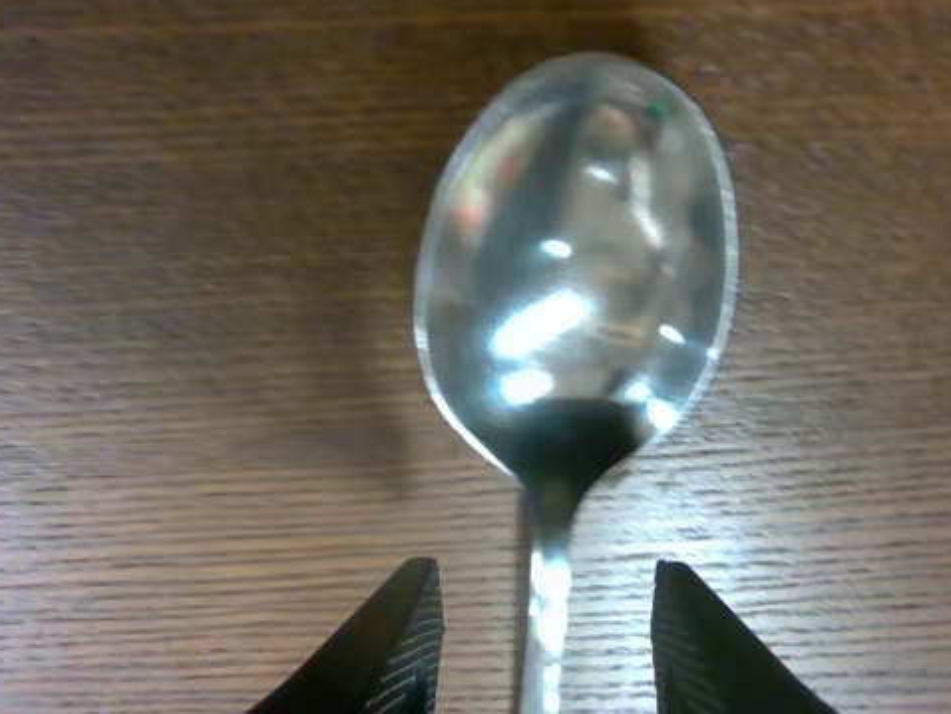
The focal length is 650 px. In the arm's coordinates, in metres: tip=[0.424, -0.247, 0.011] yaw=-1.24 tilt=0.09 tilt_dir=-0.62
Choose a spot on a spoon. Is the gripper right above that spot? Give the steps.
Spoon: pixel (581, 253)
Going straight down, the gripper lands at: (531, 526)
Error right in the image ≈ 0.007 m
Error up in the image ≈ 0.048 m
Image right, in the arm's axes = (cos(yaw), sin(yaw)) = (cos(-1.24), sin(-1.24)) = (0.325, -0.946)
Image up, in the arm's axes = (-sin(yaw), cos(yaw)) = (0.946, 0.325)
Move = error right × image right + error up × image up = 0.007 × (0.325, -0.946) + 0.048 × (0.946, 0.325) = (0.048, 0.009) m
Goal = tip + move = (0.424, -0.247) + (0.048, 0.009) = (0.472, -0.238) m
Distance to move = √(0.048² + 0.009²) = 0.049 m
Lined up (within 0.02 m)? 0.049 ≥ 0.02, so no
